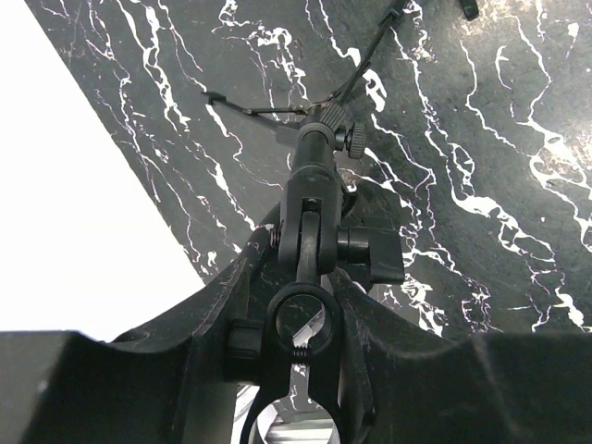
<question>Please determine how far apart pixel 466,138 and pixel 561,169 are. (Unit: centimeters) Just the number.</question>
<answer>6.5</answer>
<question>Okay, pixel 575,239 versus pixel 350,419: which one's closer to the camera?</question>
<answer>pixel 350,419</answer>
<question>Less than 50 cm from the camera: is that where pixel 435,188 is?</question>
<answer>yes</answer>
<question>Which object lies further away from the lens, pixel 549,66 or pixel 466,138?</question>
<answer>pixel 466,138</answer>
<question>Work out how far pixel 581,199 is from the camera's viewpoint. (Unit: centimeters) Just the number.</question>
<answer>24.7</answer>
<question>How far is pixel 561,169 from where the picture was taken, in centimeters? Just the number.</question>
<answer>24.5</answer>
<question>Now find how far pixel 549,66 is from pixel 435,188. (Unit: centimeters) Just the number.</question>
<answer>10.6</answer>
